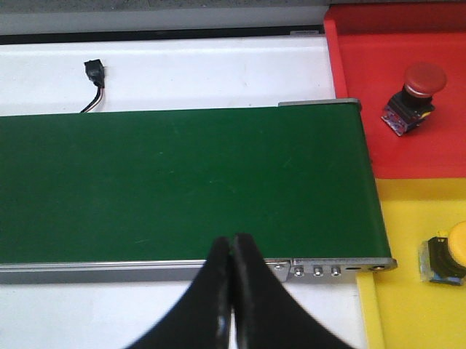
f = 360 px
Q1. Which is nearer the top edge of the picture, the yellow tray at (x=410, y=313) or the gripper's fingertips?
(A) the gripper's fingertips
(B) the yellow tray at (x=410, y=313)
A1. (A)

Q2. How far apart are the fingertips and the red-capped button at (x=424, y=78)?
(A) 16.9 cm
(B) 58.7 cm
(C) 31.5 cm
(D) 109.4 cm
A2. (C)

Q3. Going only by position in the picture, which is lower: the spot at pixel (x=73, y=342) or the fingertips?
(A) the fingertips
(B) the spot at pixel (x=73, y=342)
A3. (B)

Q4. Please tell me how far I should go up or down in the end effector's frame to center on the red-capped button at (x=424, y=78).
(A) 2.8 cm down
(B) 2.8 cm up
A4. (B)

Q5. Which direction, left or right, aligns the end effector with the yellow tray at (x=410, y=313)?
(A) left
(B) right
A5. (B)

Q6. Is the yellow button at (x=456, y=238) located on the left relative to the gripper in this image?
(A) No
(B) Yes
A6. (A)

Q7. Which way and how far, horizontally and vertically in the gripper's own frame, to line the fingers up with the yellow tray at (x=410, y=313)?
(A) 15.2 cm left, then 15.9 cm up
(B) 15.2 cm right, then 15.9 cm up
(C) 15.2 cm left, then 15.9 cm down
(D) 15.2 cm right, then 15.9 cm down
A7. (D)

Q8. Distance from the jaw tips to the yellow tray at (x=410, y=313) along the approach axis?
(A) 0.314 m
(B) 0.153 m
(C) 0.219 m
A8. (B)

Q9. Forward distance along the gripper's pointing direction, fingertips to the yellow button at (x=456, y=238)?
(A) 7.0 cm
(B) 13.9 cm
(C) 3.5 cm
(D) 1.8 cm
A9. (B)

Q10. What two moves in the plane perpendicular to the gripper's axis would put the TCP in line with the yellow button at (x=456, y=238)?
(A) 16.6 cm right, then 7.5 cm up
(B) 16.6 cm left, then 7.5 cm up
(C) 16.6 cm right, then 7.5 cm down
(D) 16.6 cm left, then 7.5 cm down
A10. (C)

